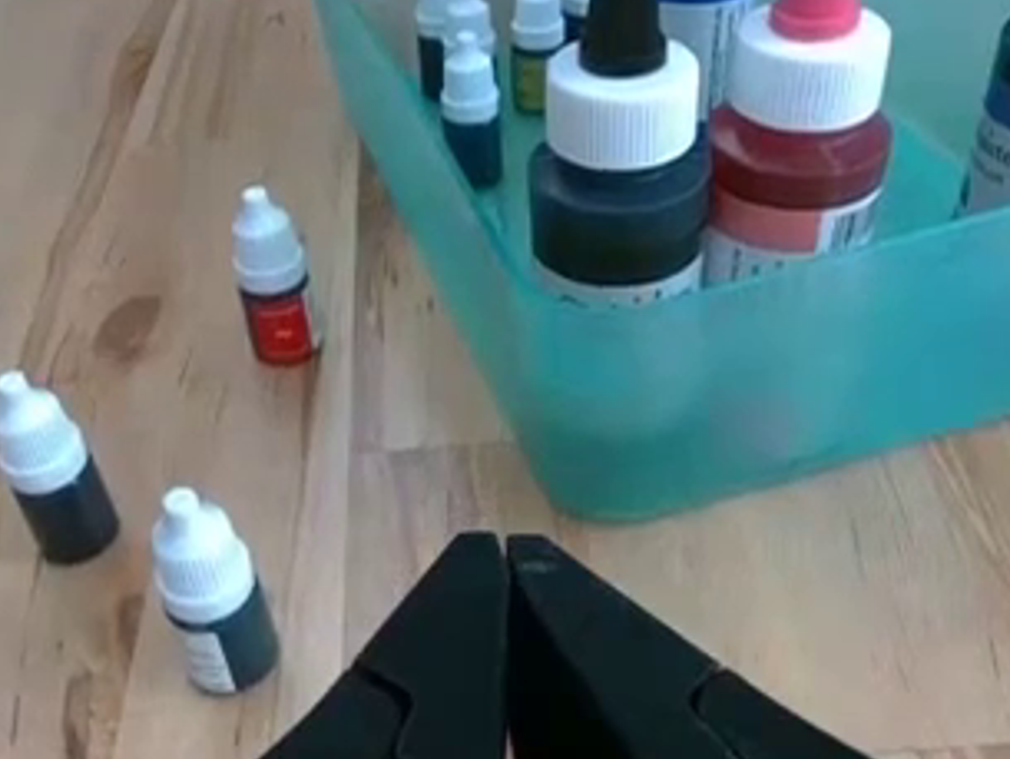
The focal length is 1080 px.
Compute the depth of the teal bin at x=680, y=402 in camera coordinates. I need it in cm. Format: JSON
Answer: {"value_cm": 20.8}
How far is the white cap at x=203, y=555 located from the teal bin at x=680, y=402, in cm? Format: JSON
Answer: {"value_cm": 9.4}
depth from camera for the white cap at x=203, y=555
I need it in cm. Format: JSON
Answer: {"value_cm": 19.6}
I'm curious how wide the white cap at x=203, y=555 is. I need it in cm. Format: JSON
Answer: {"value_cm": 1.8}
